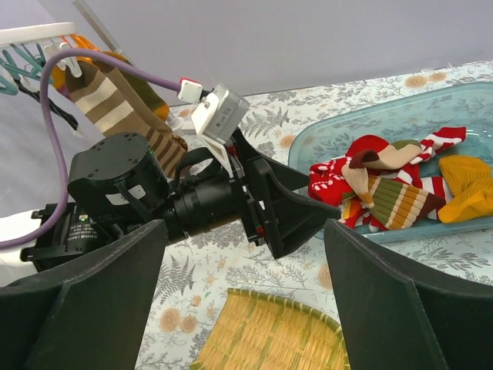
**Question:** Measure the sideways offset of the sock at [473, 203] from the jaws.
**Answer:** 264 mm to the right.

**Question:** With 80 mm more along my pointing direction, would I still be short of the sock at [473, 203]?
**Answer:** Yep.

